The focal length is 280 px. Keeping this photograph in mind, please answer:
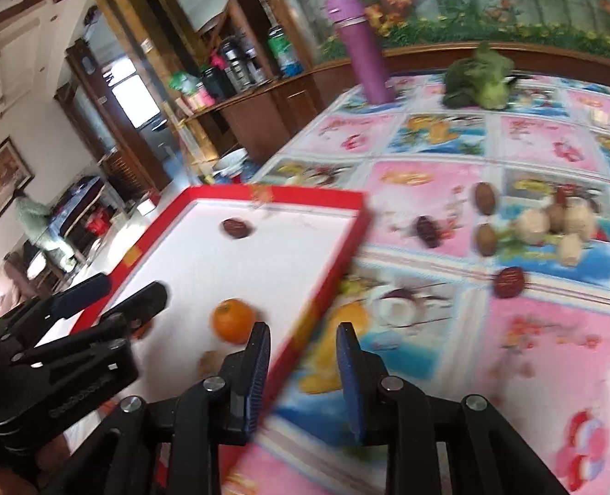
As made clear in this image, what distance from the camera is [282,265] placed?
0.780 ft

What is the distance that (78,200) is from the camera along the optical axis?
2.599 metres

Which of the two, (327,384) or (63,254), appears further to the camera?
(63,254)

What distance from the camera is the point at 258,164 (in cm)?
166.4

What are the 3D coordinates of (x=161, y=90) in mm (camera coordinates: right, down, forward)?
(-1086, -1211, 1720)

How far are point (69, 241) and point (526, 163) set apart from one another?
3893 millimetres

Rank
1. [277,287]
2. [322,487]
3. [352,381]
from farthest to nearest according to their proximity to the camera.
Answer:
[277,287] → [322,487] → [352,381]

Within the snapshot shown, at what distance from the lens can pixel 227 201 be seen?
34.0cm

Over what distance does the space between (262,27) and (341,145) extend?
139.3cm

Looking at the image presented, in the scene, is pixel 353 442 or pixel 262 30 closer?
pixel 353 442

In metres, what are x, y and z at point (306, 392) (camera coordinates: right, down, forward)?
(0.001, 0.088, 0.156)

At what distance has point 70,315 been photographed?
0.146 m

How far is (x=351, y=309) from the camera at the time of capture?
0.622 feet

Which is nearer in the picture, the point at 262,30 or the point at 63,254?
the point at 262,30

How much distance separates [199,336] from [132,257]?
0.176 m

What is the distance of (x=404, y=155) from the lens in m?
0.302

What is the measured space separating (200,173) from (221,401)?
239.7 centimetres

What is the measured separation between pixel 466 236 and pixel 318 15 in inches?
57.38

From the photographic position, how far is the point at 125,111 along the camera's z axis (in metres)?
2.722

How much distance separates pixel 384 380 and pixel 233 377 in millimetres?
48

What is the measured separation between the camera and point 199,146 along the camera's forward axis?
199.3cm

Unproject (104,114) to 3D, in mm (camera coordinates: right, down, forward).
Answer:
(-2433, -1648, 2518)

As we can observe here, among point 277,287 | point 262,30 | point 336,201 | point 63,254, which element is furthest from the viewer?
point 63,254
